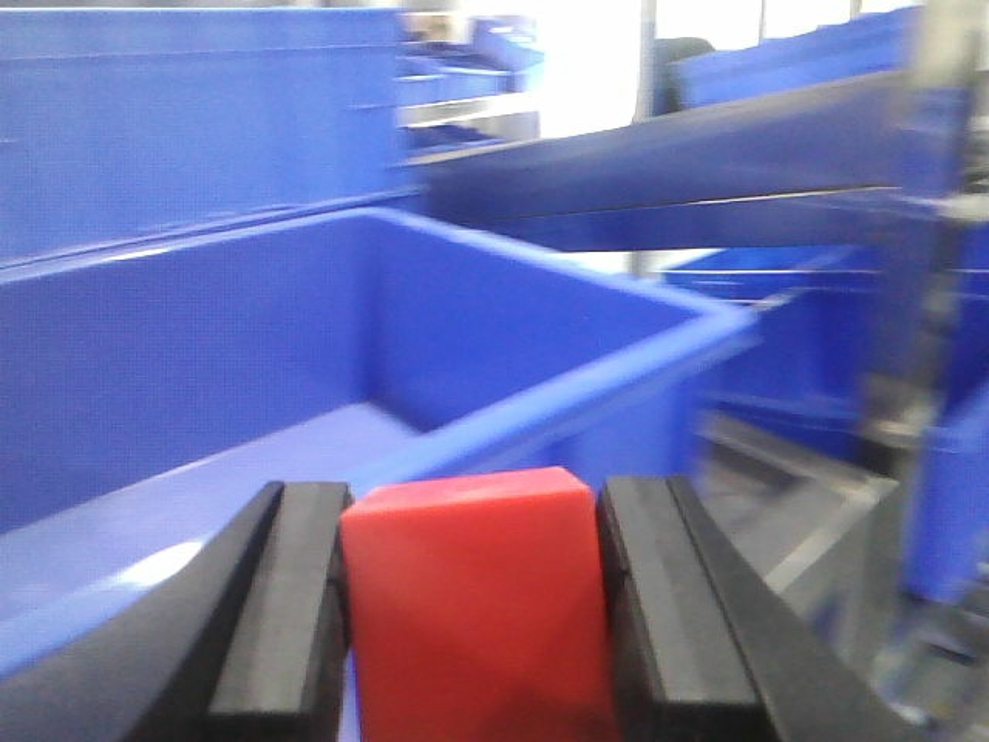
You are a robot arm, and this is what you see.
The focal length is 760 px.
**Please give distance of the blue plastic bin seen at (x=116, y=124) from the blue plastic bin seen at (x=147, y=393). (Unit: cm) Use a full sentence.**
The direct distance between the blue plastic bin seen at (x=116, y=124) and the blue plastic bin seen at (x=147, y=393) works out to 19.0 cm.

